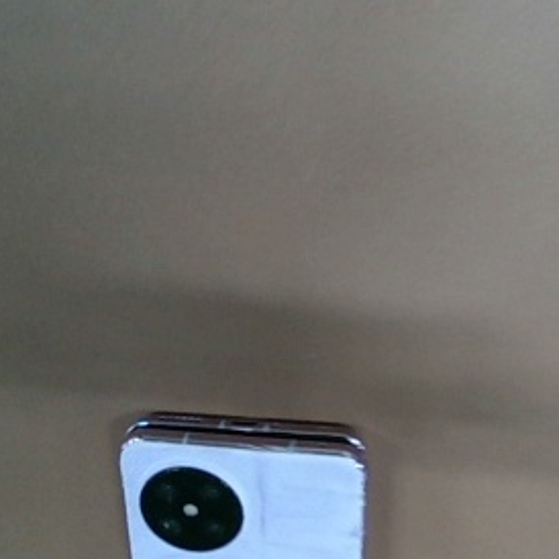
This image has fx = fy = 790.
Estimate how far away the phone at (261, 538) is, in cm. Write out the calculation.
Actual size ~ 7.1 cm
Edge pixels: (128, 529), (362, 545)
Size in pixels = sqrt((362 - 128)**2 + (545 - 529)**2) = 235 px
Depth = focal length * actual size / size in pixels = 790 * 7.1 / 235 = 23.9 cm
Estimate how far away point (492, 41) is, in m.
0.19
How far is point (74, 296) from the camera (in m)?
0.23
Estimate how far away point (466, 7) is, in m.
0.19
